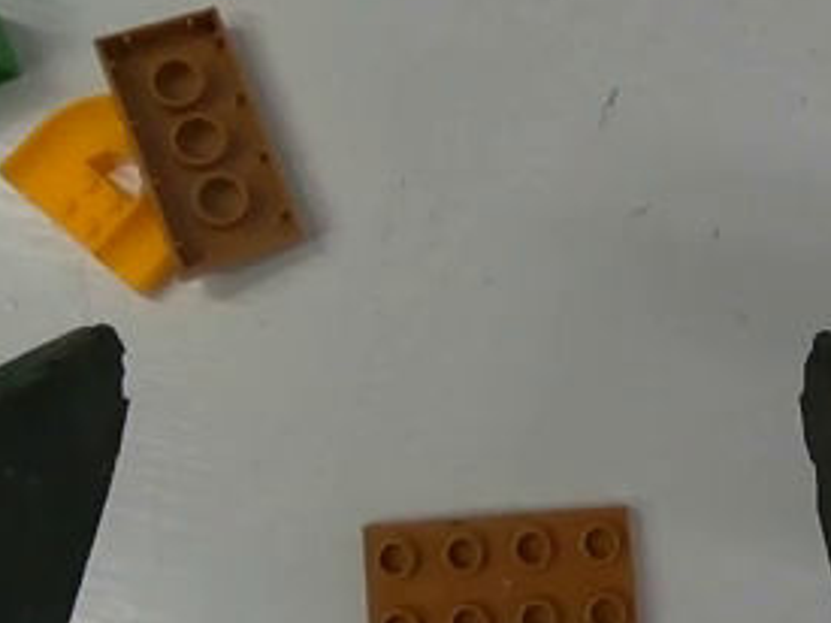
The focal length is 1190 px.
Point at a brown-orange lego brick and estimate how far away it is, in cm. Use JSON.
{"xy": [533, 579], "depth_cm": 28.2}
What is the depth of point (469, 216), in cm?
30.1
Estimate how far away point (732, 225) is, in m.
0.300
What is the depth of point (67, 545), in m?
0.134
